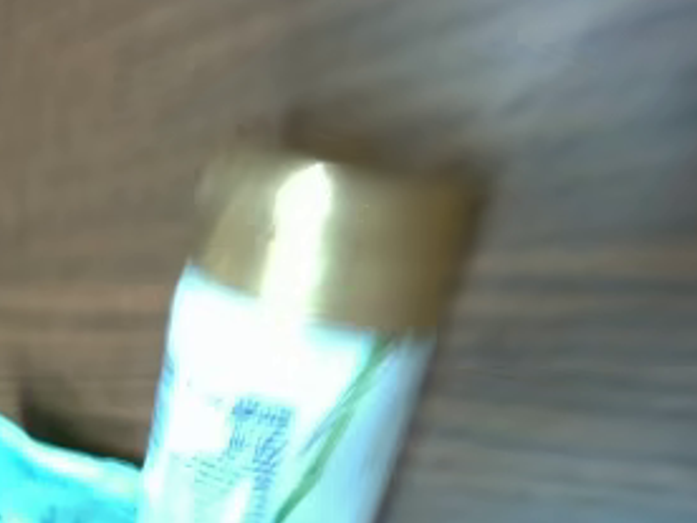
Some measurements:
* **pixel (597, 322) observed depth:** 0.165 m
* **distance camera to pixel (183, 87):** 0.186 m
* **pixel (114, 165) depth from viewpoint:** 0.198 m
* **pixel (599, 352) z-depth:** 0.166 m
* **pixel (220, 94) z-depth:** 0.183 m
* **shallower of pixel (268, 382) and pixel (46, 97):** Pixel (268, 382)
